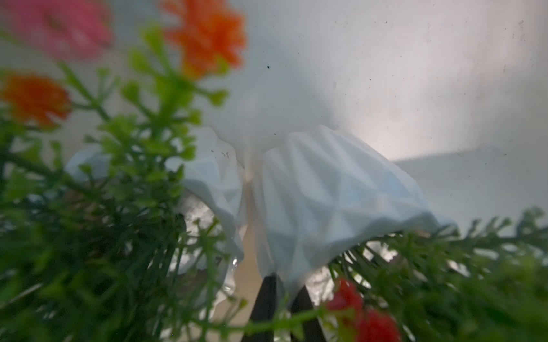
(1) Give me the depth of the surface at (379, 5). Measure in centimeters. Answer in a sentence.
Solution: The range from the camera to the surface at (379, 5) is 14.9 centimeters.
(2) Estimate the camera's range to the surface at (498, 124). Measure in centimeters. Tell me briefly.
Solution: The depth of the surface at (498, 124) is 20.1 centimeters.
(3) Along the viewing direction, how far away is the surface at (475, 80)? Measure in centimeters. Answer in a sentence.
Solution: Looking through the camera, the surface at (475, 80) is about 18.1 centimeters away.
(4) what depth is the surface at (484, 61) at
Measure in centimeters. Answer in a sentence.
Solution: The distance from the camera to the surface at (484, 61) comes out to 17.7 centimeters.
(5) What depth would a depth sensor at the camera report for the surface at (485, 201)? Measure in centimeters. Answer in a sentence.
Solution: The surface at (485, 201) lies at roughly 23.1 centimeters from the camera.
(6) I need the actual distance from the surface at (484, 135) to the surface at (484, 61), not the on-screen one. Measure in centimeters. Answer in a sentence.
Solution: distance from the surface at (484, 135) to the surface at (484, 61) is roughly 6.4 centimeters
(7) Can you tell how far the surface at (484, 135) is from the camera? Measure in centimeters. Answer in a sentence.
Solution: The image puts the surface at (484, 135) at a depth of 20.1 centimeters.
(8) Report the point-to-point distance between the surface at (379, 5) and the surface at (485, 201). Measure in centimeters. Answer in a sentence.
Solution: In the real scene, the surface at (379, 5) and the surface at (485, 201) are separated by 22.5 centimeters, point to point.
